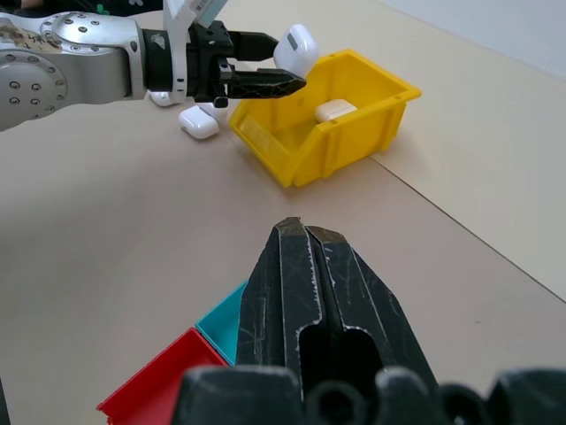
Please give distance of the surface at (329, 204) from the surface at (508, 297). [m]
0.171 m
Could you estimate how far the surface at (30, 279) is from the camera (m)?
0.292 m
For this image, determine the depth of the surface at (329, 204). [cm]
34.9 cm
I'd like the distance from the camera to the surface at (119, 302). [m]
0.280 m
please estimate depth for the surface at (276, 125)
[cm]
41.5 cm
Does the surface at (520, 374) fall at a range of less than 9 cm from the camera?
yes
